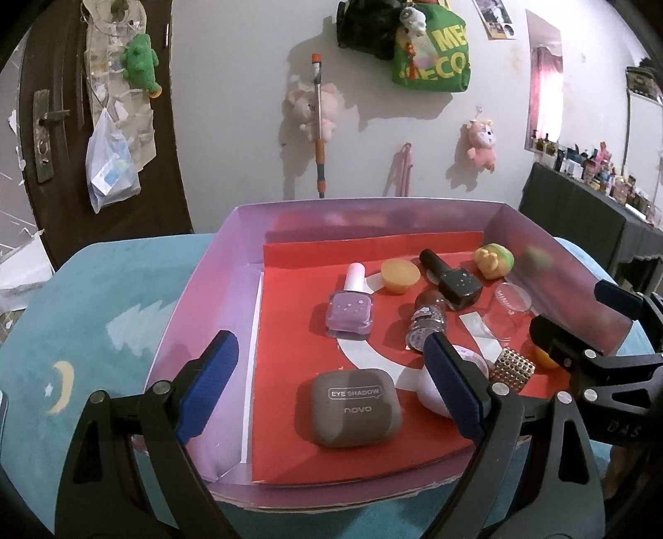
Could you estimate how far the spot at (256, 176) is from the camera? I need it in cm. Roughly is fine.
~109 centimetres.
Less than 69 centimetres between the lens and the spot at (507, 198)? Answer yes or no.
No.
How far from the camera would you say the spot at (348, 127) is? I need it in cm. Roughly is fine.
~97 centimetres.
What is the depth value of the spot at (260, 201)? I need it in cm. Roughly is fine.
~116 centimetres.
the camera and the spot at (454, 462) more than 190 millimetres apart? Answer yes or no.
No.
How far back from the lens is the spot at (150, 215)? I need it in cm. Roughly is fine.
~85 centimetres.
